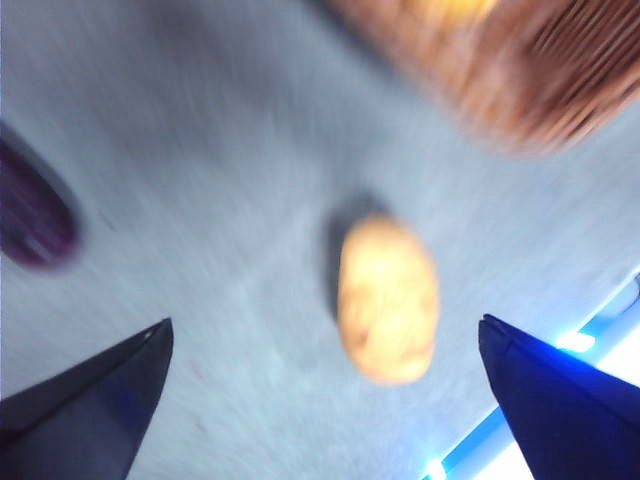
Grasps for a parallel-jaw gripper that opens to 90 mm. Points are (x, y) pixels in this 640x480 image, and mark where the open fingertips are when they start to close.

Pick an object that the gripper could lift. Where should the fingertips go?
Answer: [[319, 299], [448, 300]]

